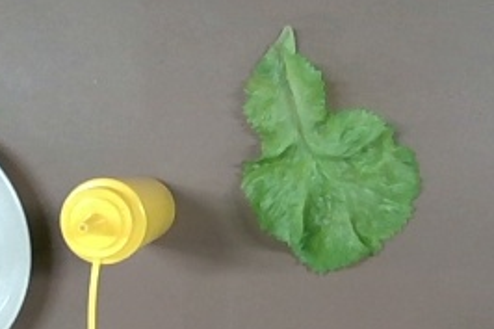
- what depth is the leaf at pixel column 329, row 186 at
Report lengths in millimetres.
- roughly 513 mm
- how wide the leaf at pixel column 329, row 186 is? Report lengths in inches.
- roughly 5.6 in
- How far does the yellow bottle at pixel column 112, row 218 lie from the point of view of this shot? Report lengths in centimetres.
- roughly 38.4 cm
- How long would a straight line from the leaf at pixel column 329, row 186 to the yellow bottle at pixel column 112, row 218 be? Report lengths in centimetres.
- roughly 18.6 cm
